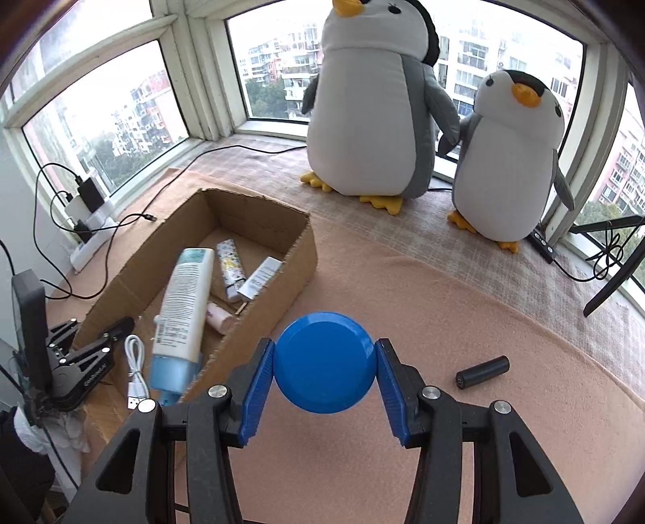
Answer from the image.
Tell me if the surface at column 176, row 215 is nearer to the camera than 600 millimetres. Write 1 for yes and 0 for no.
1
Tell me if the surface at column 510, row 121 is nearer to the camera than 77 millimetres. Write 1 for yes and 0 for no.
0
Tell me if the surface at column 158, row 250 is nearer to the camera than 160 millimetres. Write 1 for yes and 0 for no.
0
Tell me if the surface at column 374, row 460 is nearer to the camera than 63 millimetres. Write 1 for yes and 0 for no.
0
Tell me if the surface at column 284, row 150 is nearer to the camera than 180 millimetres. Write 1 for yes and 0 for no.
0
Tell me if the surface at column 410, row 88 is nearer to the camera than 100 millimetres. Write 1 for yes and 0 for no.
0
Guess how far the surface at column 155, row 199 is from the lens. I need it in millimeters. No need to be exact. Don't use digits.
Three hundred ninety millimetres
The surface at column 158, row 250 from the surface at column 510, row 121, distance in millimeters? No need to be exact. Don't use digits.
Four hundred one millimetres
